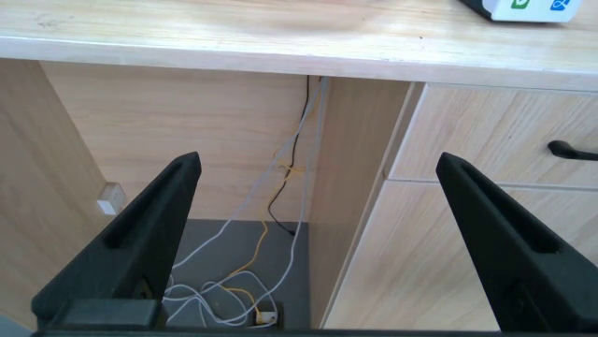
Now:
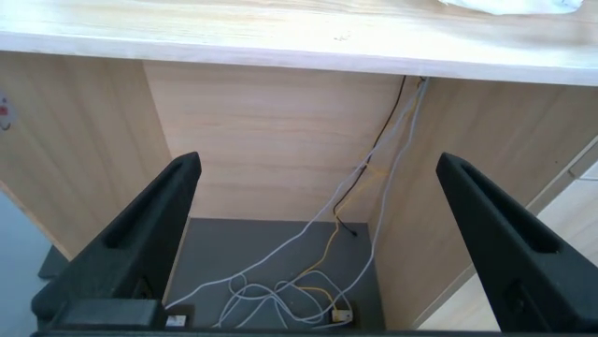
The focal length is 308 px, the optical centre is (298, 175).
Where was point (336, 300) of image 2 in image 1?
[259, 302]
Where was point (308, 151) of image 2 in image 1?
[229, 149]
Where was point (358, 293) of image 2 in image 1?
[286, 295]
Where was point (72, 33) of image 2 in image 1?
out of view
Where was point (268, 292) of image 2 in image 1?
[193, 293]
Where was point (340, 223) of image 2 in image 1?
[275, 222]
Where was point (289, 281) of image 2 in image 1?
[217, 281]
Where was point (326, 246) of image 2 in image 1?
[260, 246]
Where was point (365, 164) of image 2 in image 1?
[288, 162]
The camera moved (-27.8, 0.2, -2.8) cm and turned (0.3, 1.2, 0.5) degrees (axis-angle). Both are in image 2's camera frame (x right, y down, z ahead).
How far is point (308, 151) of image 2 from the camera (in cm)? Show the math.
Match in image 1: (229, 149)
Lens distortion: small
Without the rotation = (229, 149) rotated by (-0.3, -1.2, -0.5) degrees = (222, 151)
Parallax in x = 222 - 308 = -86 px
Pixels from centre = 222 - 298 = -76 px
Depth = (focal length * move right - pixels from centre * move ahead) / parallax = (308 * (-27.8) - (-76) * (-2.8)) / (-86) = (-8562.4 - 212.8) / (-86) = -8775.2 / (-86) = 102.0 cm
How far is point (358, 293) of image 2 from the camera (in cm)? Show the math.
Match in image 1: (286, 295)
Lens distortion: small
Without the rotation = (286, 295) rotated by (-0.3, -1.2, -0.5) degrees = (281, 297)
Parallax in x = 281 - 358 = -77 px
Pixels from centre = 281 - 298 = -17 px
Depth = (focal length * move right - pixels from centre * move ahead) / parallax = (308 * (-27.8) - (-17) * (-2.8)) / (-77) = (-8562.4 - 47.6) / (-77) = -8610 / (-77) = 111.8 cm
